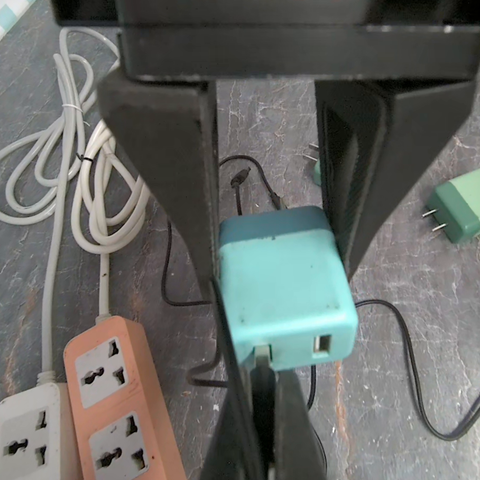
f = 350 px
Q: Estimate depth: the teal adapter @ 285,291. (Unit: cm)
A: Approx. 10.7 cm.
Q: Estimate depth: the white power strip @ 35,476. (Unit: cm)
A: Approx. 22.3 cm.
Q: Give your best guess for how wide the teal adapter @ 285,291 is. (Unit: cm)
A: Approx. 3.8 cm.
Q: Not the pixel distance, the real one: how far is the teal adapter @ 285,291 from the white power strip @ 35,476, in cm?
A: Approx. 23.4 cm.
